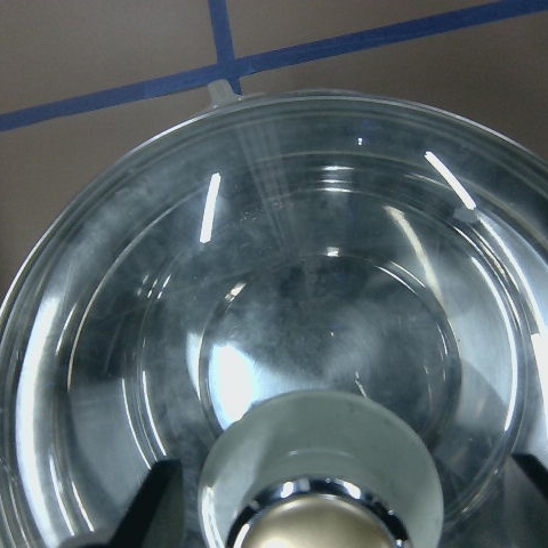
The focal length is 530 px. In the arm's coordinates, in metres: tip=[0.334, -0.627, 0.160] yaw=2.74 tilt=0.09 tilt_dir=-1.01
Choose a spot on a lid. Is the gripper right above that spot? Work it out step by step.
Lid: pixel (372, 248)
Spot straight below the gripper: (340, 468)
Gap right in the picture ≈ 0.016 m
Gap up in the picture ≈ 0.067 m
Picture right, in the arm's axes = (cos(yaw), sin(yaw)) = (cos(2.74), sin(2.74)) = (-0.920, 0.391)
Picture up, in the arm's axes = (-sin(yaw), cos(yaw)) = (-0.391, -0.920)
Move = gap right · picture right + gap up · picture up = 0.016 · (-0.920, 0.391) + 0.067 · (-0.391, -0.920) = (-0.041, -0.055) m
Goal = tip + move = (0.334, -0.627) + (-0.041, -0.055) = (0.293, -0.682) m
Distance to move = √((-0.041)² + (-0.055)²) = 0.069 m
Lined up (within 0.02 m)? 0.069 ≥ 0.02, so no
